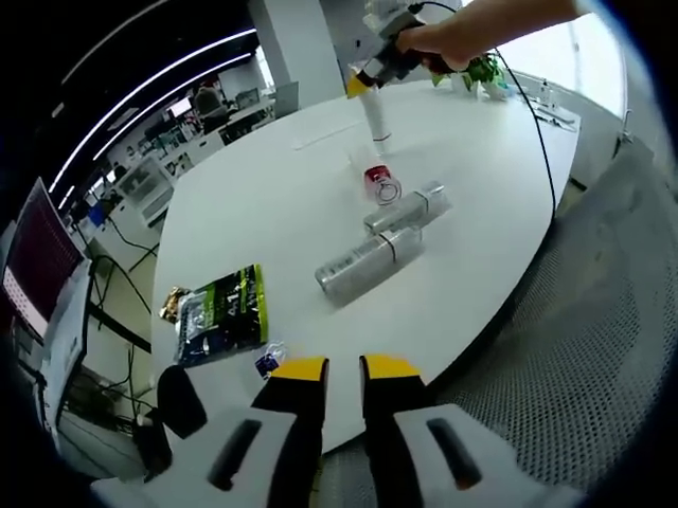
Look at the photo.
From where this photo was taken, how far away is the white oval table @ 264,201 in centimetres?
39.9 cm
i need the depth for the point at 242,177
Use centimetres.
52.1 cm
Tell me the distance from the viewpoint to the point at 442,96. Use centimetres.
74.3 cm
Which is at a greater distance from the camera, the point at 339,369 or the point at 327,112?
the point at 327,112
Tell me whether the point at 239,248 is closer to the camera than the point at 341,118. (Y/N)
Y
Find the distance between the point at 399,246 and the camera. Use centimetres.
23.1 cm
